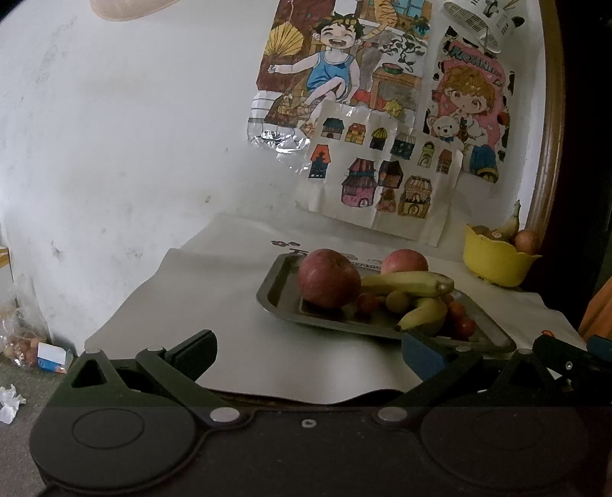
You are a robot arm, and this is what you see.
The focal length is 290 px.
Prompt: Depth estimate for the metal tray located at (274,285), please. Report lengths in cm.
Response: 31.5 cm.

Prompt: At what distance from the camera does the white-covered table located at (214,306) appear in cm?
Response: 28.0 cm.

Prompt: Is the point at (531,144) nearer than 100 cm to the camera or not? Yes or no?
Response: Yes.

Prompt: distance camera the point at (456,123)
Report lengths in cm.
Response: 58.2 cm.

Prompt: From the metal tray located at (274,285), how far is the point at (531,144) in cm?
Response: 80.4 cm.

